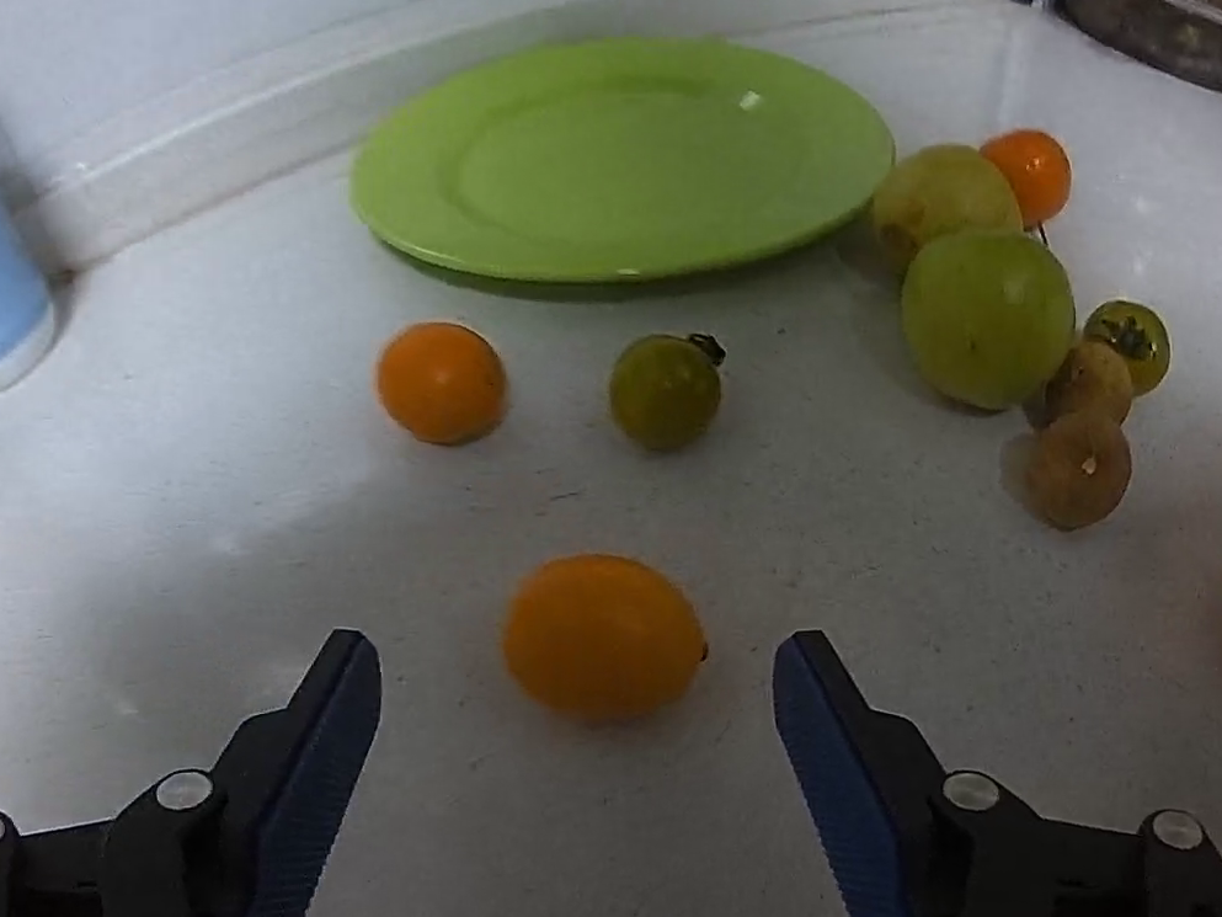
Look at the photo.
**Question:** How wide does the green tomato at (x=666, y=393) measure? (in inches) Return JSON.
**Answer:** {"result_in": 1.1}

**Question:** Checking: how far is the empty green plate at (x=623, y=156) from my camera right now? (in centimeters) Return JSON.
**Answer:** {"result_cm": 29.6}

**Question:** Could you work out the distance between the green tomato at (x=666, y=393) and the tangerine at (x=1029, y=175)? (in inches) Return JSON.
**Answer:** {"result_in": 6.8}

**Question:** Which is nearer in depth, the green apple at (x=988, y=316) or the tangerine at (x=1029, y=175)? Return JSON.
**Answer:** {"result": "green apple"}

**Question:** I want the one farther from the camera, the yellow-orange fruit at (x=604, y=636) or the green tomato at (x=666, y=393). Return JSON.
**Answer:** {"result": "green tomato"}

